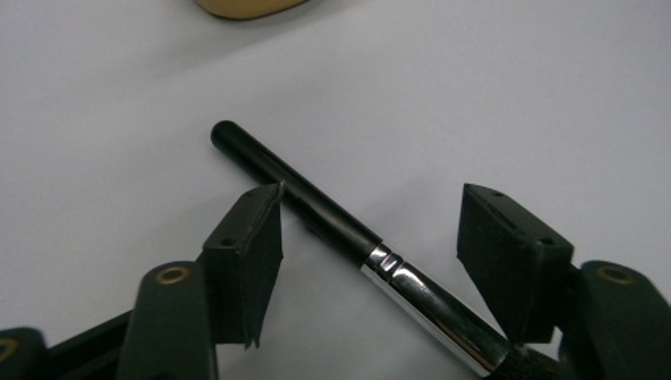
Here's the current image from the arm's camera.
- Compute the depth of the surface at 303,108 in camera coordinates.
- Estimated at 142 millimetres.
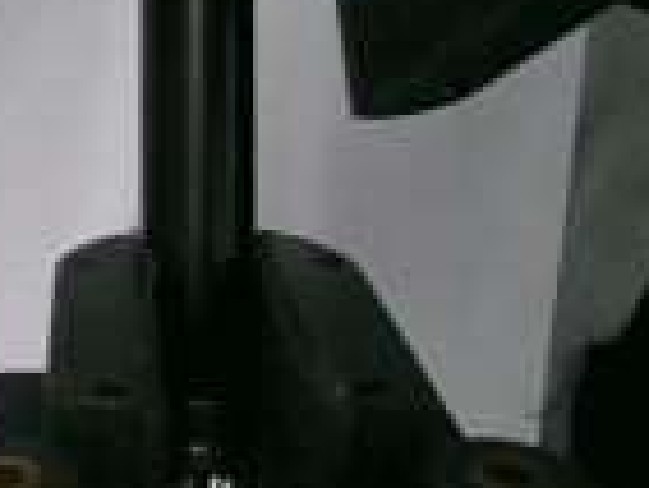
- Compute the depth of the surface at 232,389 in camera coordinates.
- Estimated at 90 millimetres.
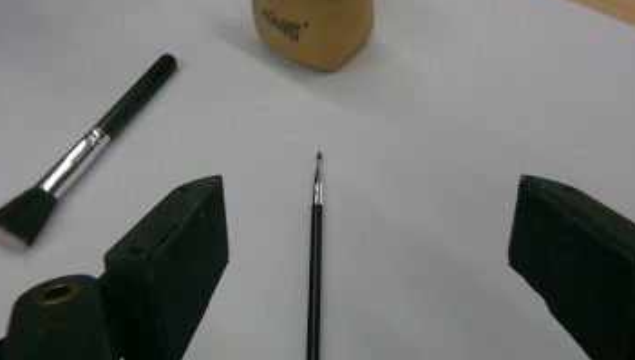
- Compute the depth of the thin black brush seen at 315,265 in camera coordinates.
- Estimated at 198 millimetres.
